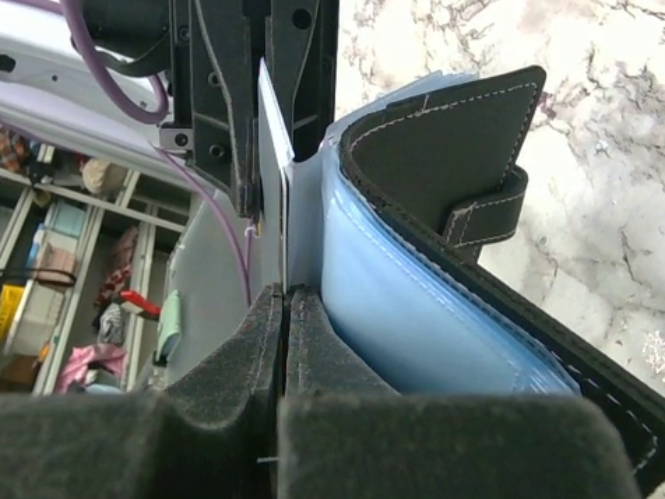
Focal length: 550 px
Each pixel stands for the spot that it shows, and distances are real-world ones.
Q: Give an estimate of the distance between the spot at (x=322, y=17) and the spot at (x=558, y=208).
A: 0.163m
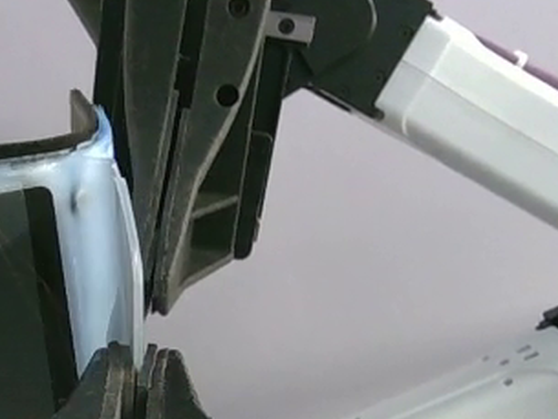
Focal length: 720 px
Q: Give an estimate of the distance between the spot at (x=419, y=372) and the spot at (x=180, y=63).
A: 0.579m
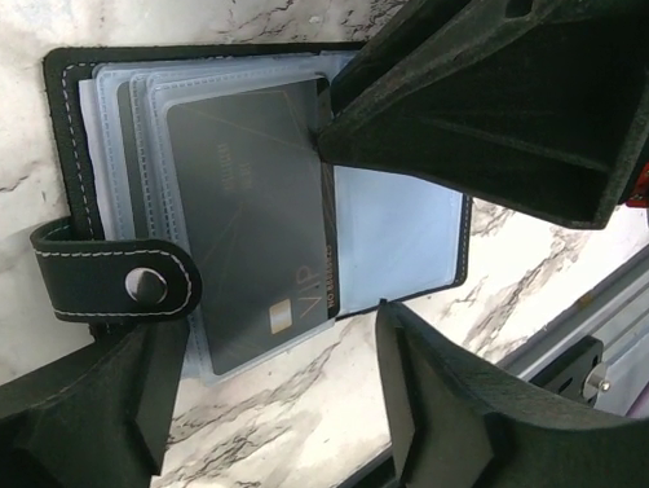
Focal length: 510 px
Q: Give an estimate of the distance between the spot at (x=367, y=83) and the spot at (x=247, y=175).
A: 0.046m
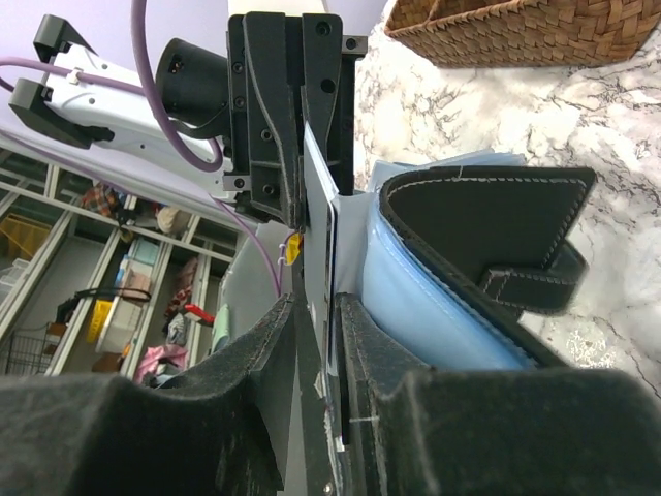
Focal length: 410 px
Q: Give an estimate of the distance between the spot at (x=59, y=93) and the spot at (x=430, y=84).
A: 0.384m
